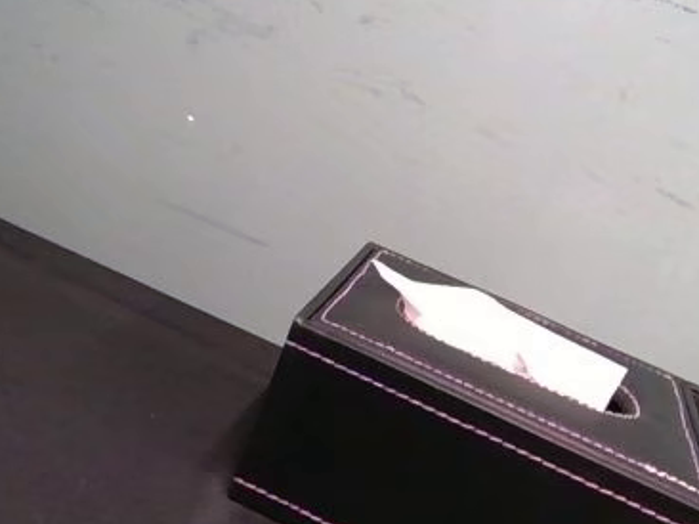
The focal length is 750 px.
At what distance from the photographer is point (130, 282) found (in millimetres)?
476

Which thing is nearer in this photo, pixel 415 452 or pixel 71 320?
pixel 415 452

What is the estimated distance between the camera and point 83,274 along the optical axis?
462mm

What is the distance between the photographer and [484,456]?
0.948ft

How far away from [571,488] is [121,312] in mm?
274

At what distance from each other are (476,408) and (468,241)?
40.7 centimetres

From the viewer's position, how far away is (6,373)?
1.142ft

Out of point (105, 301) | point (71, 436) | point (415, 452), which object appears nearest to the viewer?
point (415, 452)

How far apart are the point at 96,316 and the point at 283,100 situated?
0.33 meters

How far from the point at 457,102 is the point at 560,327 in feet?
1.05

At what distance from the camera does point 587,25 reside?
61.5cm

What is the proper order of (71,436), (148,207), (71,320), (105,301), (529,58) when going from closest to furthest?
(71,436)
(71,320)
(105,301)
(529,58)
(148,207)

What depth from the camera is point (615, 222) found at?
25.42 inches

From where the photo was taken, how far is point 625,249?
650 mm

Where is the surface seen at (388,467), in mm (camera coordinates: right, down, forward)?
(16, 84, 303)

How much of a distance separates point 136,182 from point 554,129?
399mm

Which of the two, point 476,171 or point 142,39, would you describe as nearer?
point 476,171

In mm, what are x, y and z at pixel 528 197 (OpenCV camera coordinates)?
(149, -52, 658)

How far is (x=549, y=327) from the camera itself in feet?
1.20

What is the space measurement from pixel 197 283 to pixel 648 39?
0.46 meters

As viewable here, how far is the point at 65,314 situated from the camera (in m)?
0.41

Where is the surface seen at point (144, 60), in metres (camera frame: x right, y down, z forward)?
(-0.195, -0.190, 0.717)

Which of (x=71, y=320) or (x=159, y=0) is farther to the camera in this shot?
(x=159, y=0)
